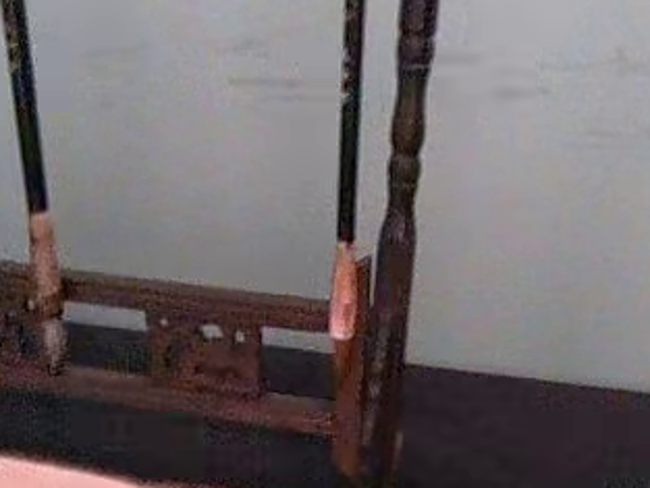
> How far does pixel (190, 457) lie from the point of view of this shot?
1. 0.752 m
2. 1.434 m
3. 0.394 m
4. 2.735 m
3.
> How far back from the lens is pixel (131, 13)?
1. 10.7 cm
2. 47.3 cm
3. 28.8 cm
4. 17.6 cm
2.
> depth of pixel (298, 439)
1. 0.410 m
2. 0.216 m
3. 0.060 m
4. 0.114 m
1.
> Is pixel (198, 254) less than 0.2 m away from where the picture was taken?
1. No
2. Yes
1.
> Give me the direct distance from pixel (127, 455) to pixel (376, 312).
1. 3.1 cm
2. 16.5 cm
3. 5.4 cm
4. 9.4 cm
2.
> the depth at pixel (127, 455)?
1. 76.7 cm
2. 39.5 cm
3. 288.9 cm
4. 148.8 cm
2.
